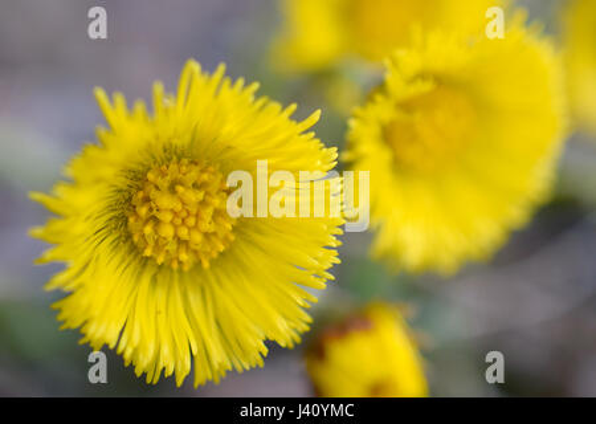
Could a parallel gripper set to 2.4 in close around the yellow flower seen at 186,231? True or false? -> true
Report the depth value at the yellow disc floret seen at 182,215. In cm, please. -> The yellow disc floret seen at 182,215 sits 7.5 cm from the camera.
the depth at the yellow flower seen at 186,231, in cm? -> The yellow flower seen at 186,231 has a depth from the camera of 7.5 cm.
